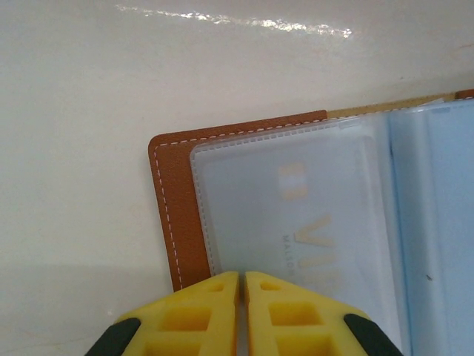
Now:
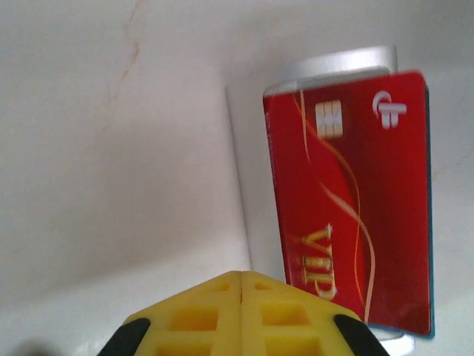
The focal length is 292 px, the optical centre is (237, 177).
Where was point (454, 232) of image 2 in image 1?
out of view
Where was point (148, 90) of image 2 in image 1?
out of view
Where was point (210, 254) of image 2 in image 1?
out of view
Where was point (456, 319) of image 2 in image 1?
out of view
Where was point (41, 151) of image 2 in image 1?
out of view
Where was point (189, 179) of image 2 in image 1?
out of view
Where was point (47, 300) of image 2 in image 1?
out of view
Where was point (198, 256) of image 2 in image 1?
out of view
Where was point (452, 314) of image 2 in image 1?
out of view
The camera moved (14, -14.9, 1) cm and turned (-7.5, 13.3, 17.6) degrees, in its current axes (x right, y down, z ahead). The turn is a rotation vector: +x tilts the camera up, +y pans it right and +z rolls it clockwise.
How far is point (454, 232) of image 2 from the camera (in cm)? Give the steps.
Match in image 1: out of view, so can't triangulate
Depth by eye: about 17.2 cm
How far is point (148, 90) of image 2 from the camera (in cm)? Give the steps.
Match in image 1: out of view, so can't triangulate
Depth by eye: about 11.1 cm
